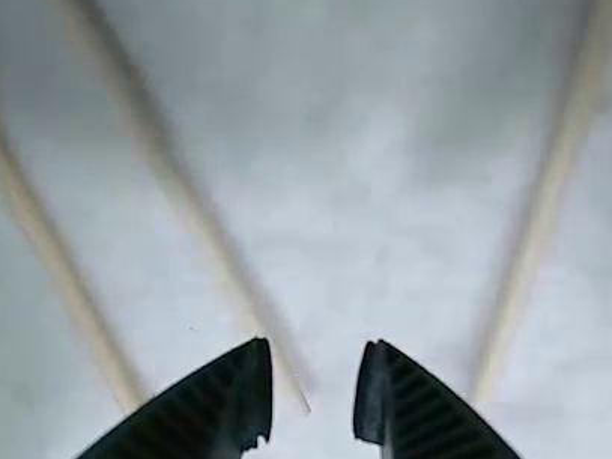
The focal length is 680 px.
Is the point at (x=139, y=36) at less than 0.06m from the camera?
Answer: no
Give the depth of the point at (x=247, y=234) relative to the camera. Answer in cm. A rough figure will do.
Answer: About 15cm.
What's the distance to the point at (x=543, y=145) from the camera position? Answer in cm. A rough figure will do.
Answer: 15cm.
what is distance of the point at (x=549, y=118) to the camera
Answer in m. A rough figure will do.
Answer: It's 0.14m away.
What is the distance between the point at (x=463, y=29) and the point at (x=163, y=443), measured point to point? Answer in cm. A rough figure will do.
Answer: I get 10cm.
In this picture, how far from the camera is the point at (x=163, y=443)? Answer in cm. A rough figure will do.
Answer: I'd say 10cm.
